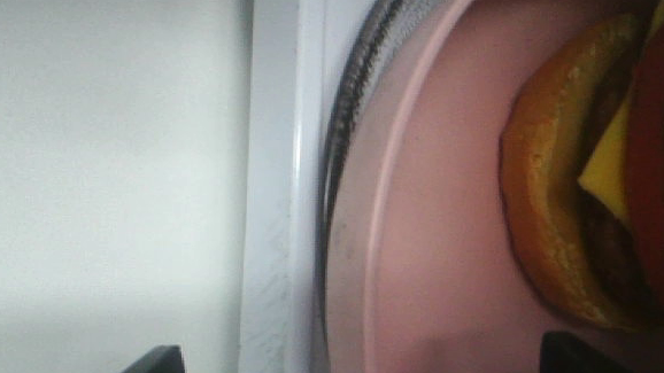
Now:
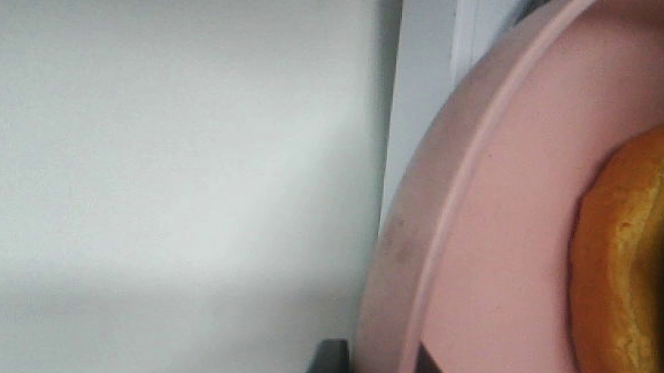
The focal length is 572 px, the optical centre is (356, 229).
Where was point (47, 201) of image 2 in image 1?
out of view
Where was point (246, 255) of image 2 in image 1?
[108, 293]
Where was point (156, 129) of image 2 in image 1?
out of view
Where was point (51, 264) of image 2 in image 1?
out of view
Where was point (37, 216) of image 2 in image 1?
out of view
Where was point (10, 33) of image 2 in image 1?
out of view
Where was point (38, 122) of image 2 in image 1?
out of view
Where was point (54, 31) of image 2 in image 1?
out of view
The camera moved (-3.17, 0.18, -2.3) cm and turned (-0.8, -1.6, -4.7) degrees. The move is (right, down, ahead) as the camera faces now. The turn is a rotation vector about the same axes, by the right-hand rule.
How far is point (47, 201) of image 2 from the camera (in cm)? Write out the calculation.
In image 1: out of view, so can't triangulate
Depth ≈ 15.9 cm
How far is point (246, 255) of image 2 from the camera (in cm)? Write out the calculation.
In image 1: (108, 293)
Lens distortion: small
Corrected for the turn = (108, 293) rotated by (0.8, 1.6, 4.7) degrees = (123, 265)
Disparity in x = 123 - 246 = -123 px
Pixels from centre = 123 - 356 = -233 px
Depth = (focal length * move right - pixels from centre * move ahead) / disparity = (572 * (-3.17) - (-233) * (-2.3)) / (-123) = (-1813.24 - 535.9) / (-123) = -2349.14 / (-123) = 19.1 cm
